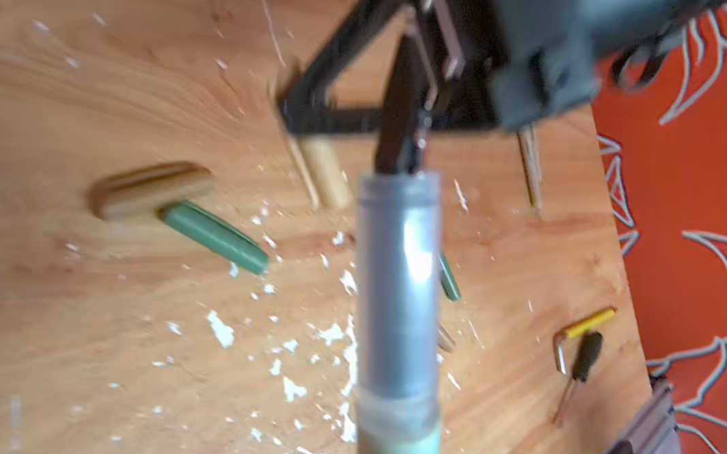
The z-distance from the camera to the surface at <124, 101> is 25.0 cm.
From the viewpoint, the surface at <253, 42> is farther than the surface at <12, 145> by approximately 9.8 cm.
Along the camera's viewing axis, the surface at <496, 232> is 45.7 cm out.
